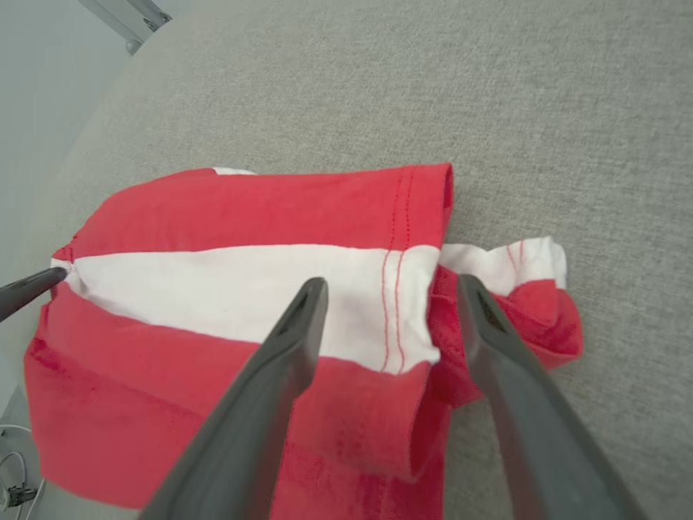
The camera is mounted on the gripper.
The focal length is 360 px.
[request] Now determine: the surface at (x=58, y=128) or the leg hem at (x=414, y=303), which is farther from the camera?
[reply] surface at (x=58, y=128)
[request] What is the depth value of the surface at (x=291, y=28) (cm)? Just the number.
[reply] 28.0
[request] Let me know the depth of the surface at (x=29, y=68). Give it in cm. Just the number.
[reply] 85.0
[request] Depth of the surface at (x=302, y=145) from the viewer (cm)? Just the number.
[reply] 21.2
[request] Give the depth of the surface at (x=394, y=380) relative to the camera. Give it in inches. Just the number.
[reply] 4.4
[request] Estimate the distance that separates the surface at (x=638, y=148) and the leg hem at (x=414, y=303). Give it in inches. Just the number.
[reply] 3.9
